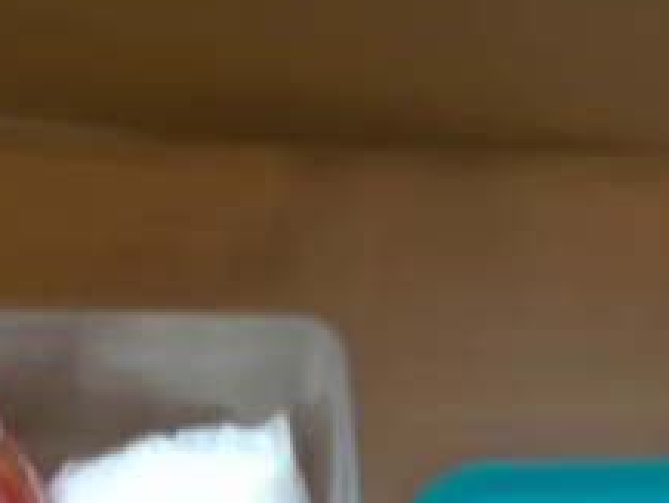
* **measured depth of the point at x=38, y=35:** 50.7 cm
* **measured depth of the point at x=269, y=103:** 54.4 cm
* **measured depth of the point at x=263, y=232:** 53.8 cm
